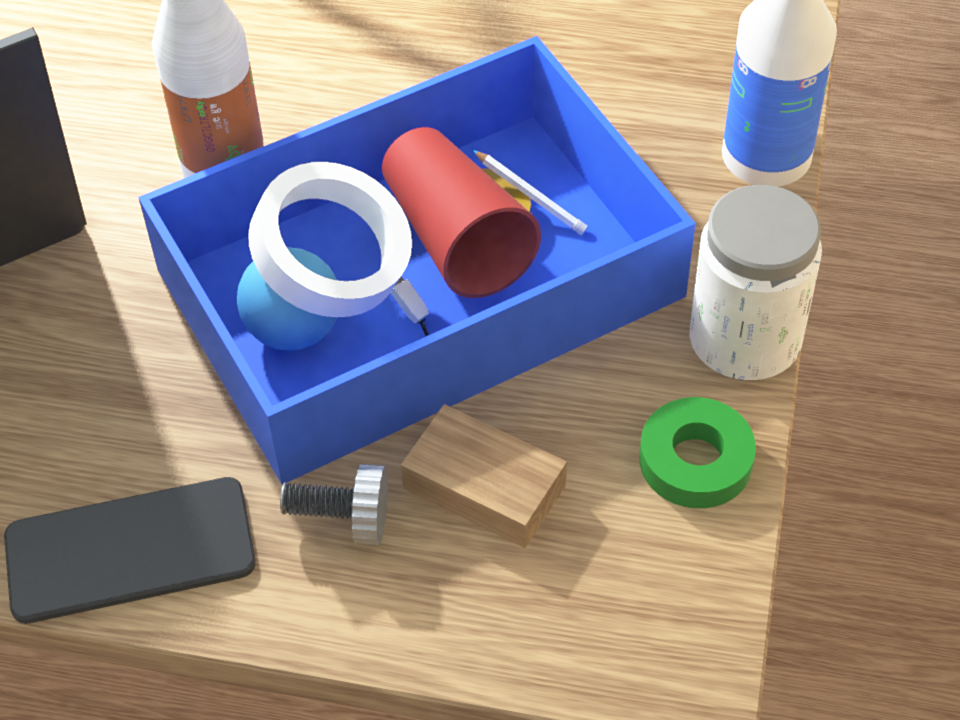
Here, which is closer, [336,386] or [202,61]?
[336,386]

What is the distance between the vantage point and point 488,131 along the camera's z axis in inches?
48.76

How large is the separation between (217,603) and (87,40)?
50.7 cm

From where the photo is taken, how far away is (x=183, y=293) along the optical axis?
1111mm

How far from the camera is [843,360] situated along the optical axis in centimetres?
205.0

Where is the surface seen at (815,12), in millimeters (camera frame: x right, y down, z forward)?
(216, -224, 1106)

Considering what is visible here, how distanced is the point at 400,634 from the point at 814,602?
949 millimetres

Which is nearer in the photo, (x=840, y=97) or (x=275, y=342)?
(x=275, y=342)

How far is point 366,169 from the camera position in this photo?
47.29 inches

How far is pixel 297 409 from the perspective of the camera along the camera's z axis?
1.02 metres

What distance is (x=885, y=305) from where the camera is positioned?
2098 mm

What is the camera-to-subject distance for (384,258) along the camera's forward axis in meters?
1.11

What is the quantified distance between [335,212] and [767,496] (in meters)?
0.36

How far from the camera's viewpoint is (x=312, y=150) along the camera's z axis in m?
1.16

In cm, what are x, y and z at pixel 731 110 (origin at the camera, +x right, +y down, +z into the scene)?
(17.3, -17.2, 118.4)

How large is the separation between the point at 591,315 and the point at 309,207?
0.738 ft

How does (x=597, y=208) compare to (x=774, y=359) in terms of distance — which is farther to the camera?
(x=597, y=208)

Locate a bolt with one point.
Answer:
(345, 502)
